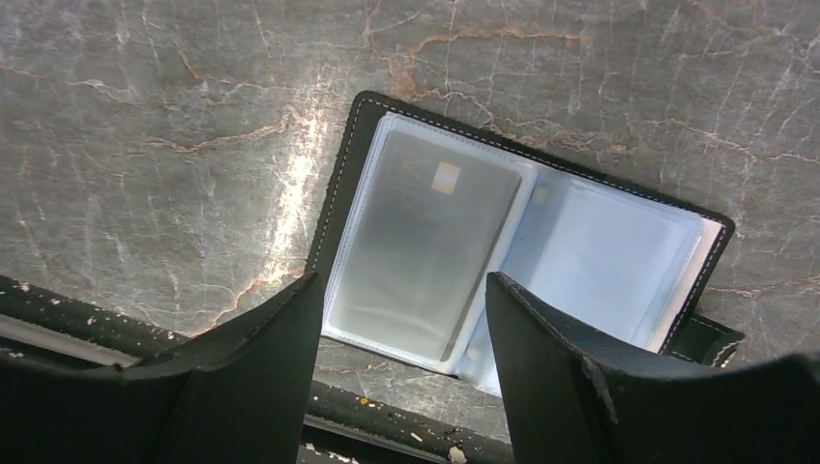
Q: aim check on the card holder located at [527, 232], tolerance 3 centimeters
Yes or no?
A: No
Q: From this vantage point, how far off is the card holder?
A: 16.2 centimeters
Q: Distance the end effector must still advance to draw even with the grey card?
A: 2.2 centimeters
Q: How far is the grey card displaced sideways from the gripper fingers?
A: Right by 0.8 centimeters
